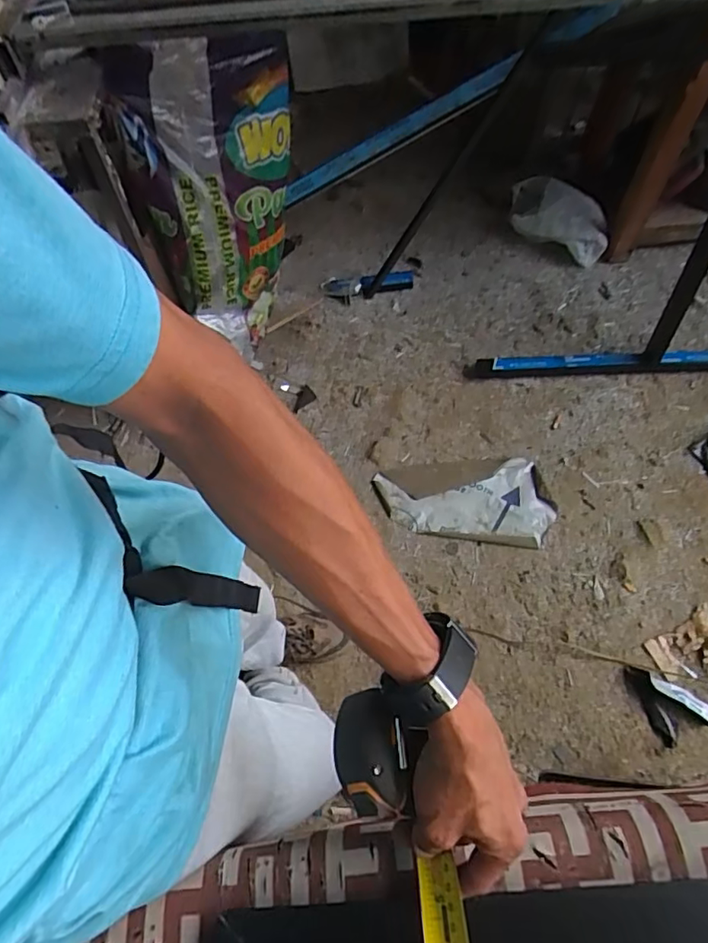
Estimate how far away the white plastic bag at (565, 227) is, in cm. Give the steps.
Endpoints: (511, 193), (608, 243)
Physical size ≈ 32.9 cm
Size in pixels = √((608 - 511)² + (243 - 193)²) = 109 px
Focal length ≈ 550 px
Distance from the camera = focal length · physical size / size in pixels = 550 · 32.9 / 109 = 166.0 cm
